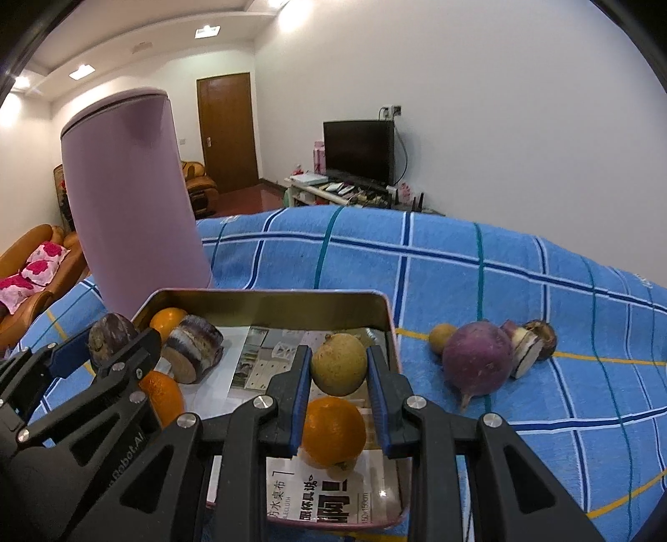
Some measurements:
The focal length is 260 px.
> What's nearer the camera in this picture, the surface at x=442, y=93 or the surface at x=245, y=262?
the surface at x=245, y=262
> At which pixel can you see the purple turnip, and how far away, in centimeters?
x=477, y=365, 13.5 cm
> Find a blue checked cloth and give the pixel.
x=500, y=271
